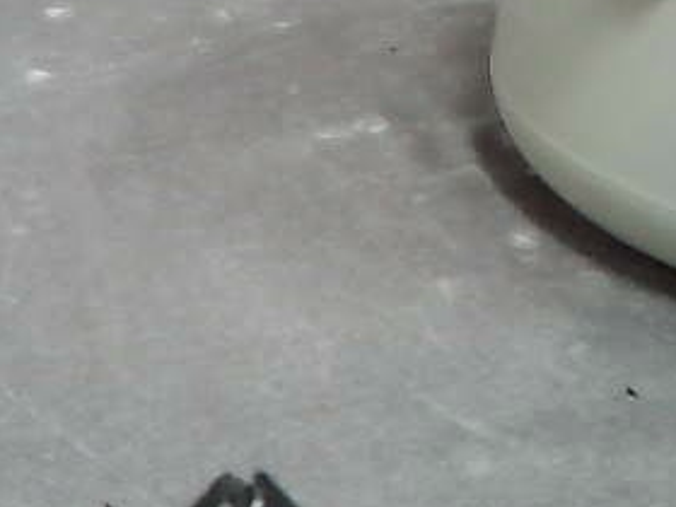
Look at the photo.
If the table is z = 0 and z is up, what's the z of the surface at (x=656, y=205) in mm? 35 millimeters
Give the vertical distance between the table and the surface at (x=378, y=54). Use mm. 0 millimeters
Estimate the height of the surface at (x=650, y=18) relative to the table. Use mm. 87 millimeters
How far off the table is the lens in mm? 202 millimeters
